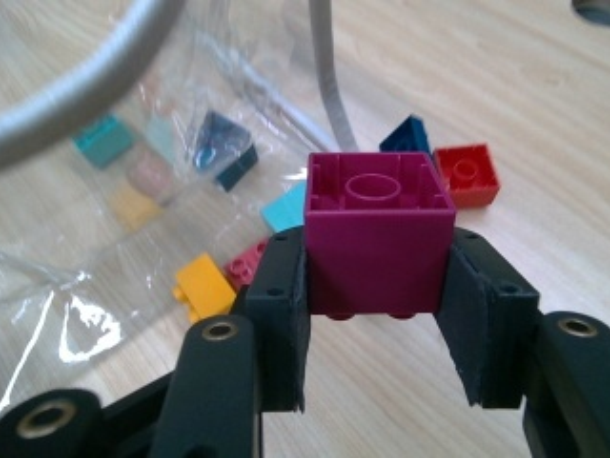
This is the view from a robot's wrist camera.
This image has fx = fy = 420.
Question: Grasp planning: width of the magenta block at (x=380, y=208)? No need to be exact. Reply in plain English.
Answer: The width of the magenta block at (x=380, y=208) is 3 cm.

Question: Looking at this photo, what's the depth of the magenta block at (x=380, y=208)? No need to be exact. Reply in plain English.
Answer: The depth of the magenta block at (x=380, y=208) is 9 cm.

